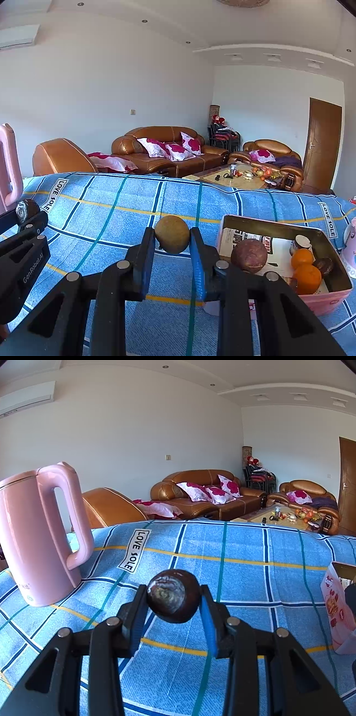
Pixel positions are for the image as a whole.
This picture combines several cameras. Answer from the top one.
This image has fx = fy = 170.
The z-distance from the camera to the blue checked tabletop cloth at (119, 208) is 0.30 m.
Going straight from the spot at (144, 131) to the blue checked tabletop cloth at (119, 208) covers 2.46 m.
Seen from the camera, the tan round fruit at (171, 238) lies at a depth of 0.10 m.
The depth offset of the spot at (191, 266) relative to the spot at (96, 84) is -1.73 m.
